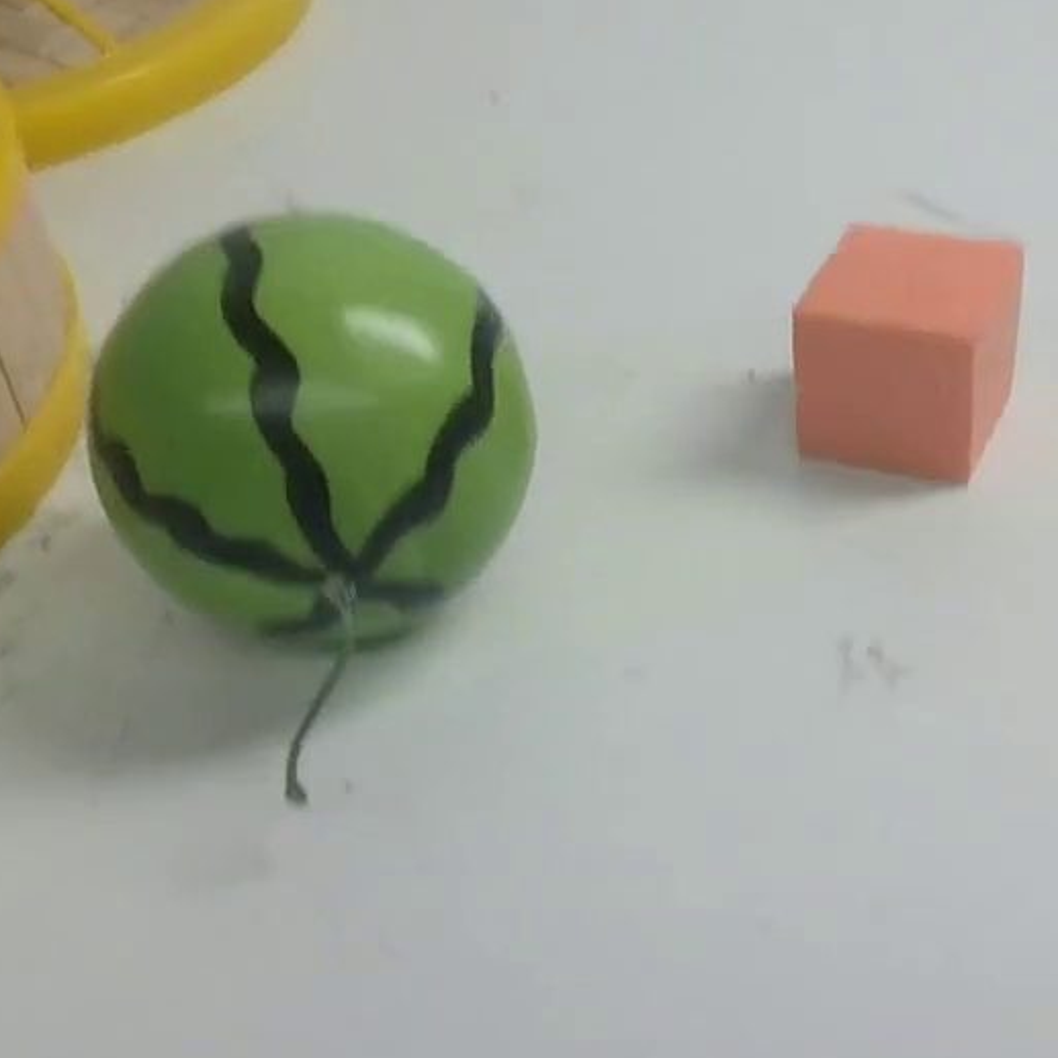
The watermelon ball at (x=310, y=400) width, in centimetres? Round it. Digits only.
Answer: 7
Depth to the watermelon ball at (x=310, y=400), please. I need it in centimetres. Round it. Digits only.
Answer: 28
